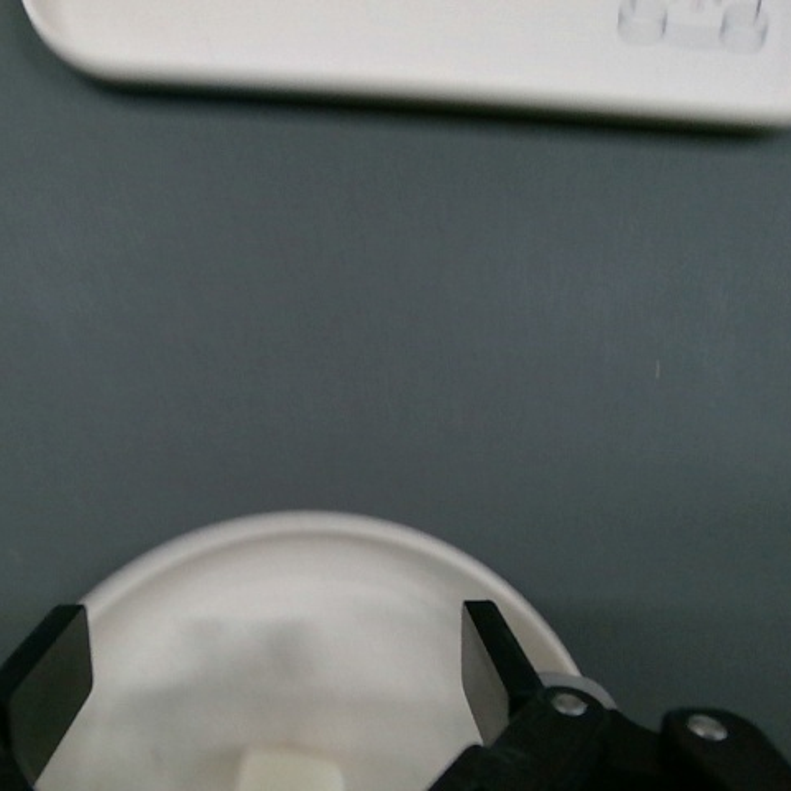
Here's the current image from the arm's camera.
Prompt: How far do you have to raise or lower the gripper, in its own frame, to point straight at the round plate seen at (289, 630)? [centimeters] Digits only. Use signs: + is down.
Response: 2.0

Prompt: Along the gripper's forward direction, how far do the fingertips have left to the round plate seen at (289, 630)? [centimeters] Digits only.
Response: 5.2

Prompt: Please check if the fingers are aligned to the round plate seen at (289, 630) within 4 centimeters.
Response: Yes

